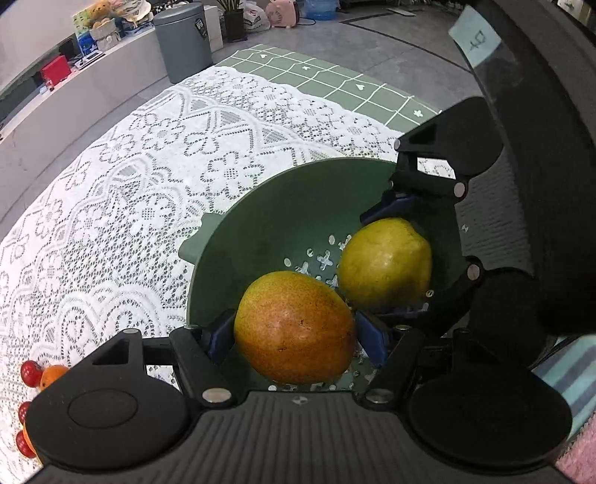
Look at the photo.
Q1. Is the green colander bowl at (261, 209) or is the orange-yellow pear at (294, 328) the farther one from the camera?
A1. The green colander bowl

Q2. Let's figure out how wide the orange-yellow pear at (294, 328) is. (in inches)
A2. 2.3 in

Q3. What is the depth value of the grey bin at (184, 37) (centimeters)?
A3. 91.6 cm

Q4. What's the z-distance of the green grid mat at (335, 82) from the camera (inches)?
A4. 14.7 in

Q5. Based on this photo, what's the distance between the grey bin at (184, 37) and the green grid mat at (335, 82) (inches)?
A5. 41.8 in

